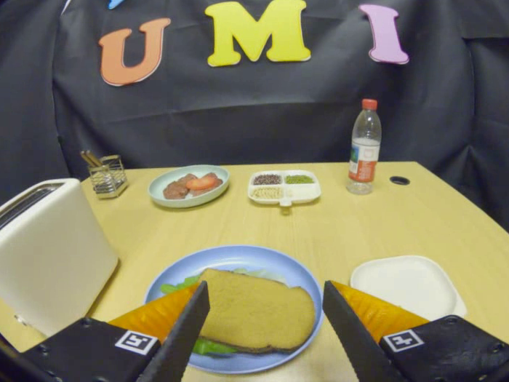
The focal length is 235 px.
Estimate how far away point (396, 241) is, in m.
0.355
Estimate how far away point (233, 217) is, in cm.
45.7
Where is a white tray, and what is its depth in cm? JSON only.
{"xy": [404, 282], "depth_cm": 25.8}
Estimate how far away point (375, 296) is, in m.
0.245
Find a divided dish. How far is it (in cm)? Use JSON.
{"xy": [284, 188], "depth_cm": 54.5}
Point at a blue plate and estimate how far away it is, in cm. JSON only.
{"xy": [237, 260], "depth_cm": 31.9}
